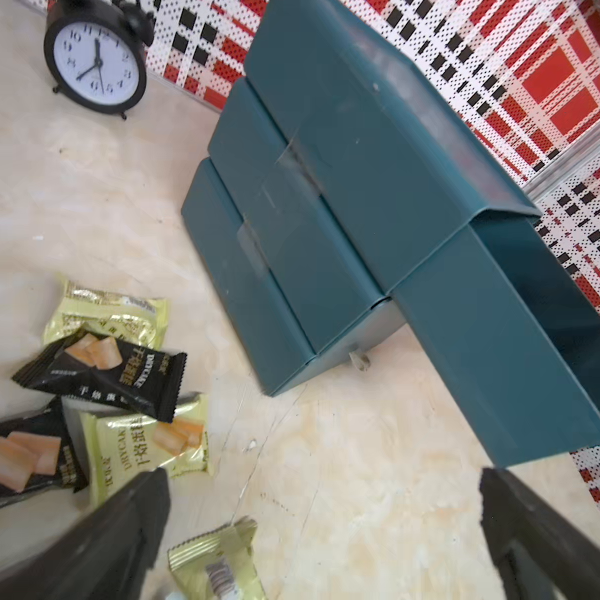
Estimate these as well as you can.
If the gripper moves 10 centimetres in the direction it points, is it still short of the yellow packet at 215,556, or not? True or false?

false

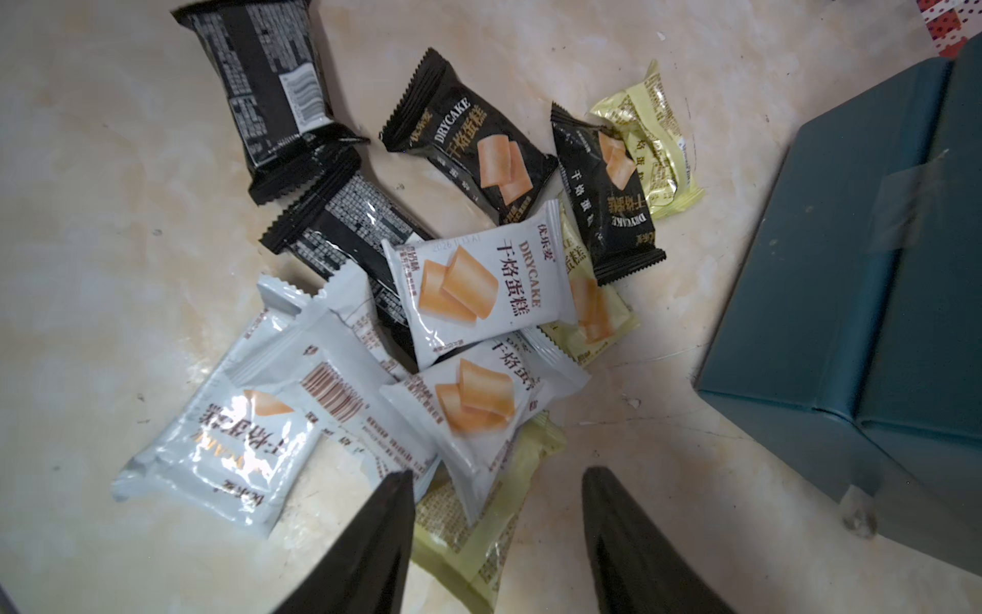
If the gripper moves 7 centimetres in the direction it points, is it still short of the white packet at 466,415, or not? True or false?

false

